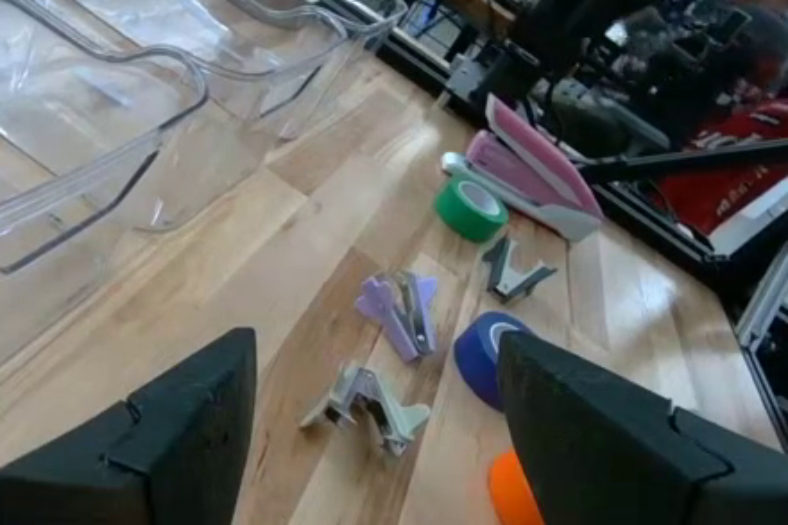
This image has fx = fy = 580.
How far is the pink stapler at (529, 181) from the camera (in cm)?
58.0
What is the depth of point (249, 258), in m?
0.335
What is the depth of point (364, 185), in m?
0.466
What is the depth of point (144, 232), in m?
0.311
